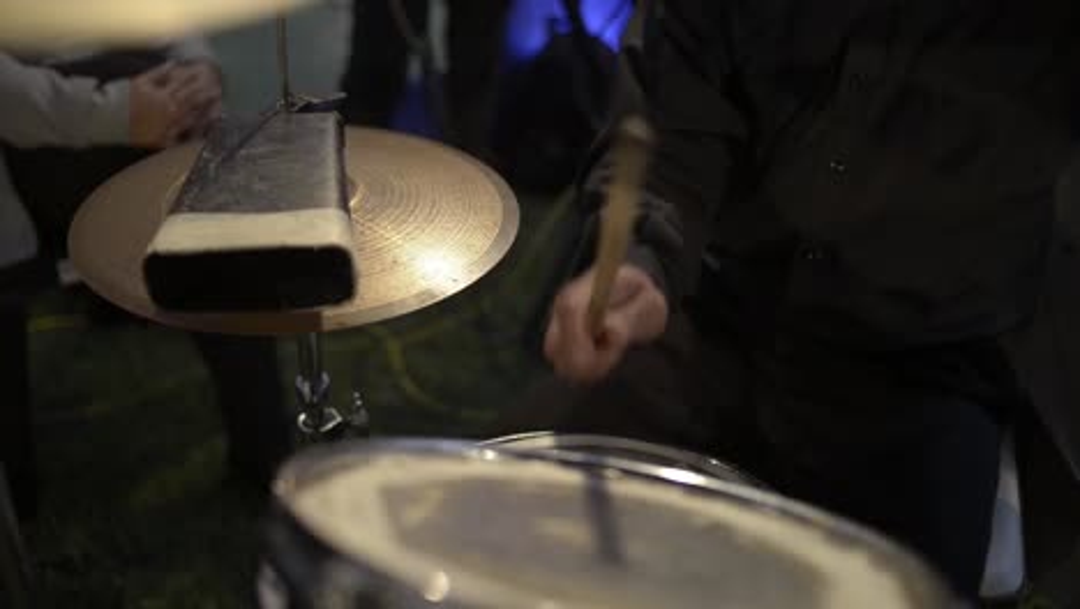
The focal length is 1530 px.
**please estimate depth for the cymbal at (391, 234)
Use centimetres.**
~121 centimetres

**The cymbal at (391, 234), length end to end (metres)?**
~0.35 metres

